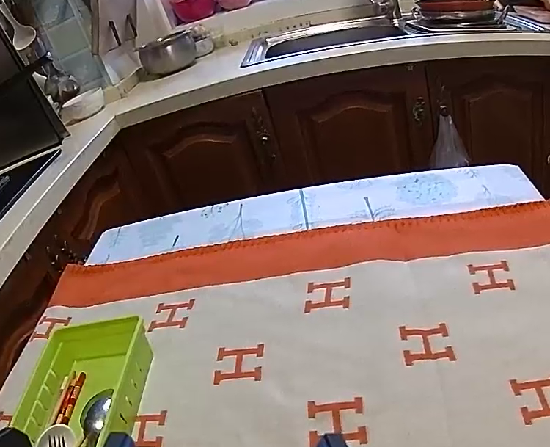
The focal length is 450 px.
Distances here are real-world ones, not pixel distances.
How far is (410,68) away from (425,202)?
492 mm

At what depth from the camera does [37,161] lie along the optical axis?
2.847ft

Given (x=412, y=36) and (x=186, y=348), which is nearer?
(x=186, y=348)

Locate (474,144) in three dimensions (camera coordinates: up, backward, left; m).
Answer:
(0.210, -1.003, -0.479)

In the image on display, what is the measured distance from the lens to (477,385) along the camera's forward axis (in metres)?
0.323

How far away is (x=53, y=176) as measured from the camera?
2.460ft

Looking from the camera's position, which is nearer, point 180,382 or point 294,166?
point 180,382

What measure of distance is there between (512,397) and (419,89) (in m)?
0.790

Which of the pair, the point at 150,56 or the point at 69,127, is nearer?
the point at 69,127

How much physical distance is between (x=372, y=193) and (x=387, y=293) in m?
0.209

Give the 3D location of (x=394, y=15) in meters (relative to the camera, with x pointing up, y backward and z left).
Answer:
(0.647, -1.239, -0.370)

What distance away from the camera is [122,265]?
0.593 metres

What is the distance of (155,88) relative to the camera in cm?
112.3

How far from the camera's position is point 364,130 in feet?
3.318

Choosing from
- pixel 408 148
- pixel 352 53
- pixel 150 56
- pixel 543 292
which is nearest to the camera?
pixel 543 292

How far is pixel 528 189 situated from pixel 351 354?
370mm

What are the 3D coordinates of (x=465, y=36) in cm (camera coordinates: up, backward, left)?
(45.2, -91.5, -44.0)

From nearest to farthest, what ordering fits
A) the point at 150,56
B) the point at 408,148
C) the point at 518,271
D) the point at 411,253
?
the point at 518,271, the point at 411,253, the point at 408,148, the point at 150,56

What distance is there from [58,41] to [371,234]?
1.010 metres

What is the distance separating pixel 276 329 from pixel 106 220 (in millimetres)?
607

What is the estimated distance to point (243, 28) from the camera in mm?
1391

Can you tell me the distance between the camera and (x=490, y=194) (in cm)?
55.4

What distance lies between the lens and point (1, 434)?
11.7 cm
